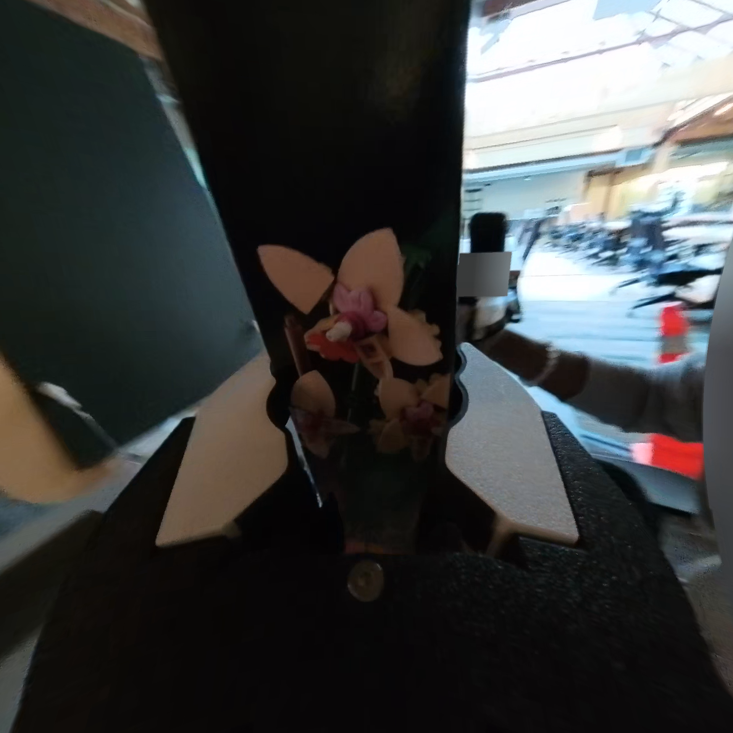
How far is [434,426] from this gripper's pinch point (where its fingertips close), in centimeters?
5.6

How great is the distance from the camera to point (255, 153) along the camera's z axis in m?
0.066

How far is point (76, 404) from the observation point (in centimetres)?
28.1

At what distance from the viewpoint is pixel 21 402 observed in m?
0.255

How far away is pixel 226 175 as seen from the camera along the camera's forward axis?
0.069m

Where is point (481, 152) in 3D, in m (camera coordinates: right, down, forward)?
(1.658, -3.072, 4.414)

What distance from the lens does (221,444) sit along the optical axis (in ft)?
0.261

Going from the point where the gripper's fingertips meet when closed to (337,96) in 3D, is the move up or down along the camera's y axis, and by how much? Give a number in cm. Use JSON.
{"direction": "up", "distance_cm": 4.2}

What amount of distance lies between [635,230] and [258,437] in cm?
505.6

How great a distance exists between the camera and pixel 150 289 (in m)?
0.359

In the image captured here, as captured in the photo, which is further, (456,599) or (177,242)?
(177,242)

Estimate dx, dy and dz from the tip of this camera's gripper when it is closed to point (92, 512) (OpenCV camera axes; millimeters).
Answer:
(-402, 223, 307)

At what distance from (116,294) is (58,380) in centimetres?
10.3

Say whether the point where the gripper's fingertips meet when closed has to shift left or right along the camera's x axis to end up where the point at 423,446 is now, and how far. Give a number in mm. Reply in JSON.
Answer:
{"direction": "right", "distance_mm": 20}

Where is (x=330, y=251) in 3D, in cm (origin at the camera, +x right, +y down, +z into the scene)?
(-0.9, -2.8, 7.5)

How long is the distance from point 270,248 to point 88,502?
0.612 m

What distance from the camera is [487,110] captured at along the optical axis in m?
4.148

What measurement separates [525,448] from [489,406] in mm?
16

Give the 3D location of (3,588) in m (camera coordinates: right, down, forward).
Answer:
(-0.420, 0.257, 0.356)

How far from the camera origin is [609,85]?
12.155 ft

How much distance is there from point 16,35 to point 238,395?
475mm

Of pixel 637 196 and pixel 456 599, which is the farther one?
pixel 637 196

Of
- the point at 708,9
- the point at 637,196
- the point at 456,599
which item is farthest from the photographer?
the point at 637,196

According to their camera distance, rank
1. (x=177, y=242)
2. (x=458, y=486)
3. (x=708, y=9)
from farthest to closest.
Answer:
(x=708, y=9) > (x=177, y=242) > (x=458, y=486)

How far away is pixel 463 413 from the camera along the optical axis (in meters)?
0.088

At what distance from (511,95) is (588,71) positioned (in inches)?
33.23

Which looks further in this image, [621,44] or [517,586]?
[621,44]
